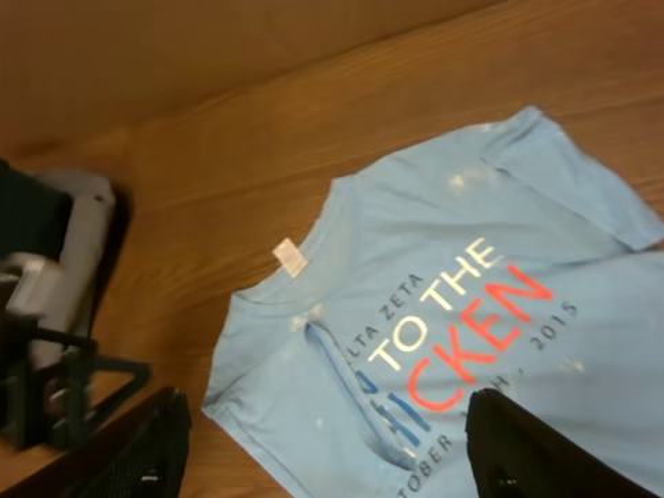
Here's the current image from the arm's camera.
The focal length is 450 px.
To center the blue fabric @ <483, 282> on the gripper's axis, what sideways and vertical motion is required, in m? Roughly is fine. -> right: 0.16 metres and down: 0.16 metres
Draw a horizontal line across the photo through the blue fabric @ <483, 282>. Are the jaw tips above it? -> no
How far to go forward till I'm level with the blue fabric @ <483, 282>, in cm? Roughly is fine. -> 35 centimetres
